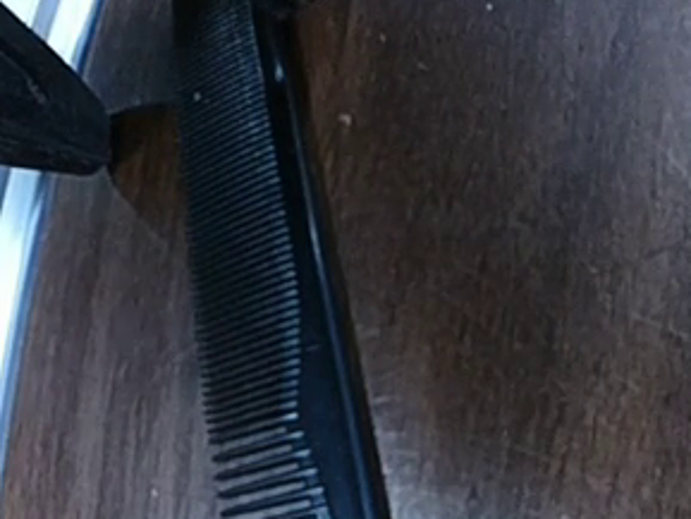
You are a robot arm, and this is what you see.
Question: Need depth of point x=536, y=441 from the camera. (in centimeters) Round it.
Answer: 10 cm

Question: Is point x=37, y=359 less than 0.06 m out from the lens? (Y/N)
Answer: N

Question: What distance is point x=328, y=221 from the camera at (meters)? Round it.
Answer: 0.12 m

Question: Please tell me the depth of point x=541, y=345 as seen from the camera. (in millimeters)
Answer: 98 mm

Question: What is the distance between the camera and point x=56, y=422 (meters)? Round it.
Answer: 0.13 m

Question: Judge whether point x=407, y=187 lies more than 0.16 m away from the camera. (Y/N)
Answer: N

